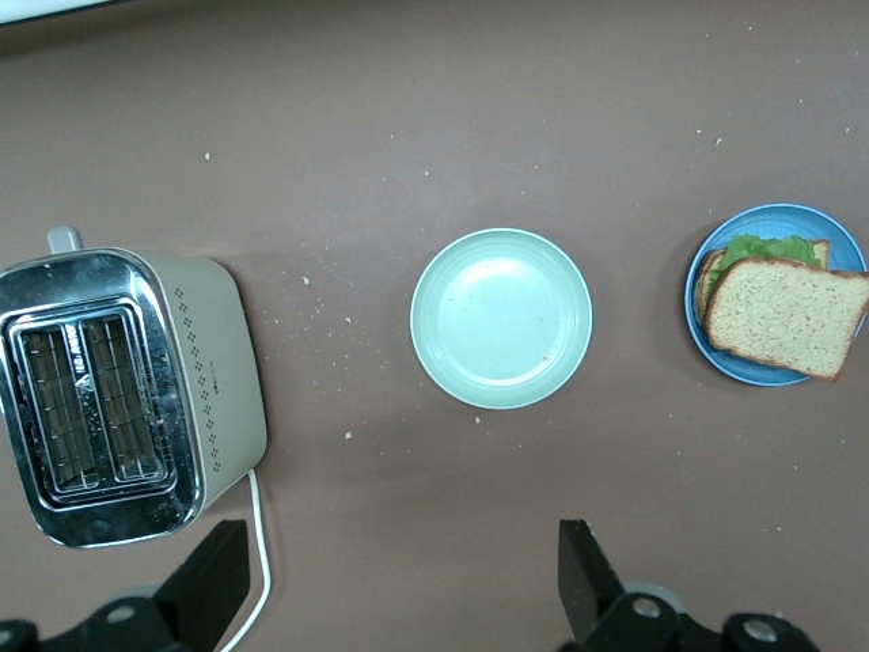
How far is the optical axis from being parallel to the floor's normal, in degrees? Roughly 4 degrees.
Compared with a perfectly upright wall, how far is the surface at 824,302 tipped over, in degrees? Roughly 78 degrees.
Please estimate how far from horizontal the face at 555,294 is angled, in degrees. Roughly 14 degrees.
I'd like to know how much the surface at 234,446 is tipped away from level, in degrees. Roughly 88 degrees.
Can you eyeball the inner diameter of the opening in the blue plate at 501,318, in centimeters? Roughly 19 centimetres.
